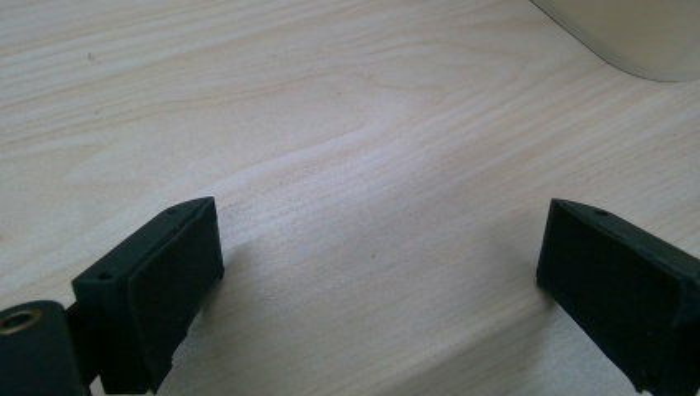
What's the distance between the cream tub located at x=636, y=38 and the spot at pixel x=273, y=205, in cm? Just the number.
15.4

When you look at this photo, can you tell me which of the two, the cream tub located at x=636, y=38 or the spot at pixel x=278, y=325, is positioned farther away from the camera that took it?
cream tub located at x=636, y=38

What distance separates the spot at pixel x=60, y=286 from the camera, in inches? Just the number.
4.1

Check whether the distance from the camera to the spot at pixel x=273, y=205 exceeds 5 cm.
Yes

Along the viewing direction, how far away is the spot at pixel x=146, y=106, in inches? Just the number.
5.4

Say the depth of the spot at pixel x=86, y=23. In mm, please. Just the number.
159

